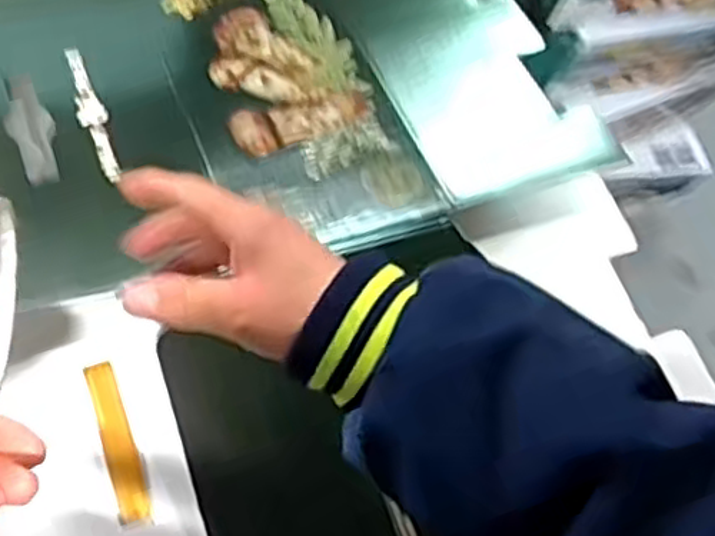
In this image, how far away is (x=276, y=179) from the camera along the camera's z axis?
2.007 feet

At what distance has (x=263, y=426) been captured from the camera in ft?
1.803

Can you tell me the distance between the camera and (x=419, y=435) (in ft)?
1.144

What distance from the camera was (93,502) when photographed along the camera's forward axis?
512 millimetres

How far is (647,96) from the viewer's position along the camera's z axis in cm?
128.1

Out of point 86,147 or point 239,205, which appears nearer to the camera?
point 239,205

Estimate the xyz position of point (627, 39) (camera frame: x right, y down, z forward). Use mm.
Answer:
(319, -287, 1137)

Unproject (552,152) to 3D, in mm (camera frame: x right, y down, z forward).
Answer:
(145, -93, 716)

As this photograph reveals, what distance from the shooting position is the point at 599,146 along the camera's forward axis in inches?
27.74

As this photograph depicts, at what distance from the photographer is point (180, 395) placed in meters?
0.538

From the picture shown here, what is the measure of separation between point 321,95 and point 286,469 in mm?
281

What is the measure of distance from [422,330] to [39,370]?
0.294m

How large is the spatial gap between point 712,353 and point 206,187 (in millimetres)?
1285

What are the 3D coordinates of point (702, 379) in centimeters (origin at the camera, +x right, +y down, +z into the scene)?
(22.6, 7.3, 66.6)

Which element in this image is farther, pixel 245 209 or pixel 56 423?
pixel 56 423

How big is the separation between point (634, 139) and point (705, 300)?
27.5cm

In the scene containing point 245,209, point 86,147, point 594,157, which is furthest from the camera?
point 594,157

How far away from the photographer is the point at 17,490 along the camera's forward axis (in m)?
0.283

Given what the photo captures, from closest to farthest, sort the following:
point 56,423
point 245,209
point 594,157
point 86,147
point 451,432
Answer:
point 451,432 < point 245,209 < point 56,423 < point 86,147 < point 594,157

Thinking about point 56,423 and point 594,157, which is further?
point 594,157

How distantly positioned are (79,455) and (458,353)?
286 millimetres

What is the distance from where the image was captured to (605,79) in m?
1.210

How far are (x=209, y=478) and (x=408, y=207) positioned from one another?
0.234 metres
